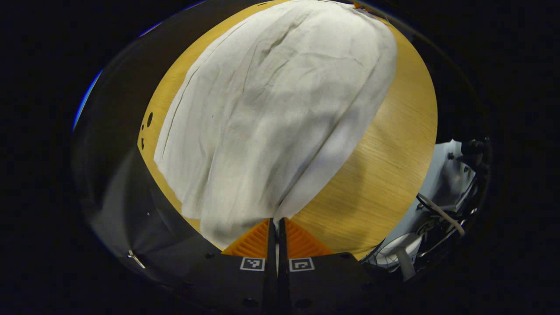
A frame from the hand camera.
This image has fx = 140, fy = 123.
Taking 70 mm as the threshold, is the spot at (318, 225) beyond it from the camera?
yes
From the camera, how far is the spot at (240, 56)?
~160 mm
Which of the two, the spot at (321, 88) or the spot at (206, 123), is further from the camera?
the spot at (206, 123)
